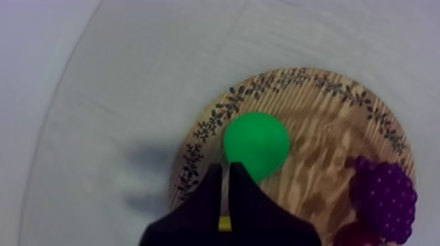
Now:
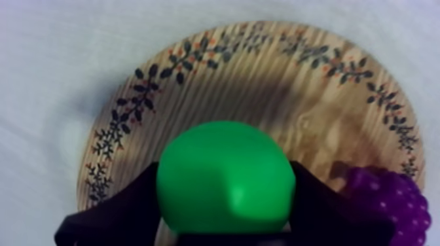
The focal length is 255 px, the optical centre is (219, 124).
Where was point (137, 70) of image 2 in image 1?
[231, 88]
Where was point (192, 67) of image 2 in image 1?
[264, 90]
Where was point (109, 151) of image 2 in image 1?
[205, 136]
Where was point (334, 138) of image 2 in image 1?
[347, 140]
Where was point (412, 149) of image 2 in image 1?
[402, 152]
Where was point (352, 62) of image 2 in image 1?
[357, 94]
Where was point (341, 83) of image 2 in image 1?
[350, 106]
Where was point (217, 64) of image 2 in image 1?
[278, 90]
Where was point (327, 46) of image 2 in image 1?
[341, 84]
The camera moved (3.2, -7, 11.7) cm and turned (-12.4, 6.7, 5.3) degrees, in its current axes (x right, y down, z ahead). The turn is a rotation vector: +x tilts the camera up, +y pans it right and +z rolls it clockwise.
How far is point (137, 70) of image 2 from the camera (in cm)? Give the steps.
In image 1: (231, 88)
Lens distortion: too large to triangulate
Depth ≈ 17.5 cm
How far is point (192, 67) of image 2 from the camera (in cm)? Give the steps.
In image 1: (264, 90)
Lens distortion: small
Without the rotation = (264, 90) rotated by (12.4, -6.7, -5.3) degrees = (229, 29)
Shift in y = 29 - 67 = -38 px
Pixels from centre = 29 - 124 = -95 px
Depth = (focal length × move down - pixels from centre × move ahead) / shift = (255 × (-7) - (-95) × 11.7) / (-38) = (-1785 - (-1111.5)) / (-38) = -673.5 / (-38) = 17.7 cm
